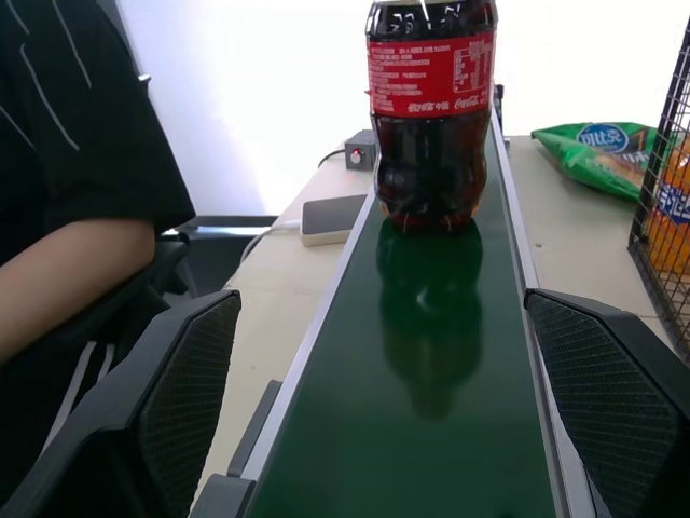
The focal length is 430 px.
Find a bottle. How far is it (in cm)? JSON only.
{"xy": [429, 48], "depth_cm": 18.8}
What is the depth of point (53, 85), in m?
0.42
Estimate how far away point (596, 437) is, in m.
0.07
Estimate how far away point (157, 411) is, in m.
0.06
